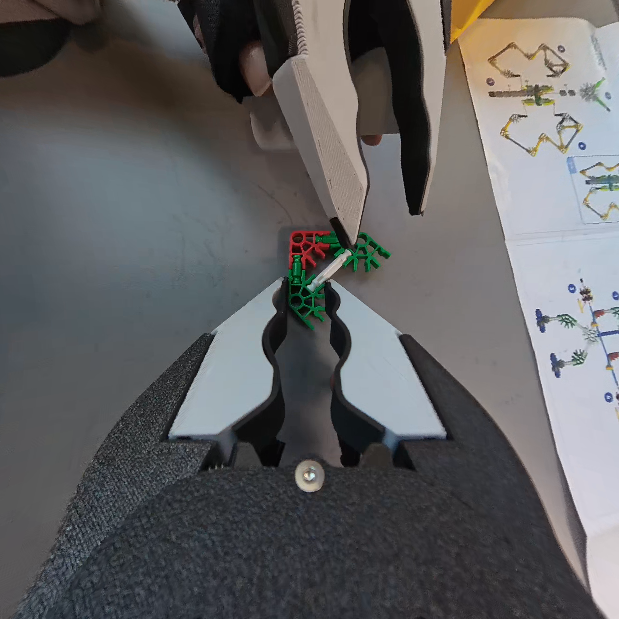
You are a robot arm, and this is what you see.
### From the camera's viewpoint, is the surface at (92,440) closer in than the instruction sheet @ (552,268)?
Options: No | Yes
Yes

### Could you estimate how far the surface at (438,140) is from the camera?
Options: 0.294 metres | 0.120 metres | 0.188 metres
0.188 metres

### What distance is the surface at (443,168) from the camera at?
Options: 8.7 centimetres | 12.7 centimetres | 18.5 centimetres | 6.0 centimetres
18.5 centimetres

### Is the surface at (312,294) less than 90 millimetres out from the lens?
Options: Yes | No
No

